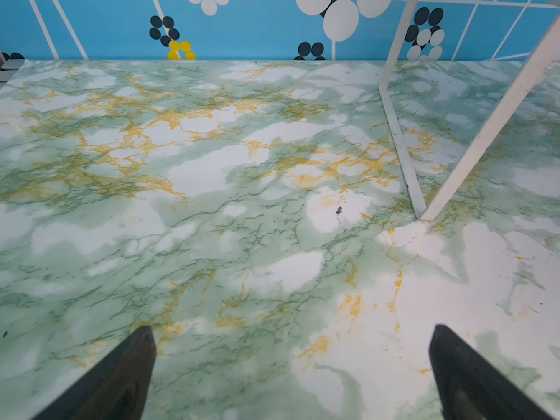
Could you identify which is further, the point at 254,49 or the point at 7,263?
the point at 254,49

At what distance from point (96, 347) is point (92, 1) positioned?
377 mm

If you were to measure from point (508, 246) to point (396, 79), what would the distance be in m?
0.250

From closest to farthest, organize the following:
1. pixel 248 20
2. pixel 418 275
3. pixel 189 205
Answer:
pixel 418 275 < pixel 189 205 < pixel 248 20

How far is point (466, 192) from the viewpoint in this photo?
0.253 meters

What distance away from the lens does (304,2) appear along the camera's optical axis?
0.370 m

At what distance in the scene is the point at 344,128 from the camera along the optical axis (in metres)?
0.298

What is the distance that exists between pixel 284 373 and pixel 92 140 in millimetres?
248

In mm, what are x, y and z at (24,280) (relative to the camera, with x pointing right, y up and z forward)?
(-159, -40, 187)

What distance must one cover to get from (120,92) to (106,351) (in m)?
0.257

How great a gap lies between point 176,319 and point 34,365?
0.232 feet

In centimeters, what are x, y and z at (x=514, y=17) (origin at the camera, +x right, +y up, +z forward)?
(39.8, 30.5, 42.8)

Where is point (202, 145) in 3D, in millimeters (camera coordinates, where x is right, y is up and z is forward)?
(-74, 60, 268)

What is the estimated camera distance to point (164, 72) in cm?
34.0

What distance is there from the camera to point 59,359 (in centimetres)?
16.4

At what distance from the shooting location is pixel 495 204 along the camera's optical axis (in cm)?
24.6

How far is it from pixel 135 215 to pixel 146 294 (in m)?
0.061

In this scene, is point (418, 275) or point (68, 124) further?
point (68, 124)

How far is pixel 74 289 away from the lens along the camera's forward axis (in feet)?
0.607

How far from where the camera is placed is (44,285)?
0.609ft

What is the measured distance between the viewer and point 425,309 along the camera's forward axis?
190mm

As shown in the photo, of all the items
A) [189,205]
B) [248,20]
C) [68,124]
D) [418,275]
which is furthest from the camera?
[248,20]

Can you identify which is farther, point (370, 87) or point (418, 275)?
point (370, 87)
